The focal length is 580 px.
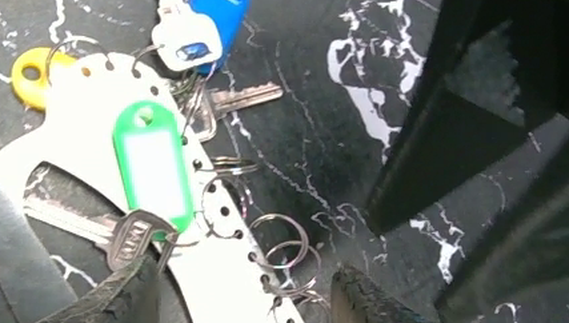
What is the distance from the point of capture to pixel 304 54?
0.25 metres

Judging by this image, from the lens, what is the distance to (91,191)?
196mm

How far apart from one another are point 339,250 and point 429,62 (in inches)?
3.59

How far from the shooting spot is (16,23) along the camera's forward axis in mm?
197

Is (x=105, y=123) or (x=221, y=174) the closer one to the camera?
(x=105, y=123)

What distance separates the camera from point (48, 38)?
20.0cm

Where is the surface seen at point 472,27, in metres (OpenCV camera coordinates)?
(0.052, -0.037, 0.167)

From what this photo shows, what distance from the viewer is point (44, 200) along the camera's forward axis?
0.619 feet

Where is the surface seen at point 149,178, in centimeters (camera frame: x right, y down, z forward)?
(-4.6, 0.6, 19.5)

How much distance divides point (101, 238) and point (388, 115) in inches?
5.42

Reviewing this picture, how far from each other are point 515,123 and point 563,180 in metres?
0.06

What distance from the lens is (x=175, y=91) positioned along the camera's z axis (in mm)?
215

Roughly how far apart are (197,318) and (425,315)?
106mm

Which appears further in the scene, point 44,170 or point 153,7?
point 153,7

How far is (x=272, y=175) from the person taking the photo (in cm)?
23.1

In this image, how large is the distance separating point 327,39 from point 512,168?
0.12 meters

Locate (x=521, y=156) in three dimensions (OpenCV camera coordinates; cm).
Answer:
(11.9, -0.2, 29.8)

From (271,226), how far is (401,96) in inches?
3.56

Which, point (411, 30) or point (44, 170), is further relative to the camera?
point (411, 30)

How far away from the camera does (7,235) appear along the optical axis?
180mm

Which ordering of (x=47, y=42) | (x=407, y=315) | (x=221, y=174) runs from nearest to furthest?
(x=407, y=315) < (x=47, y=42) < (x=221, y=174)

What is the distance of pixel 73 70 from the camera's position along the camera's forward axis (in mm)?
196

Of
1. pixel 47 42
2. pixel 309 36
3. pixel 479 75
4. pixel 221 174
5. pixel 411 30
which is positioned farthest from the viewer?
pixel 411 30
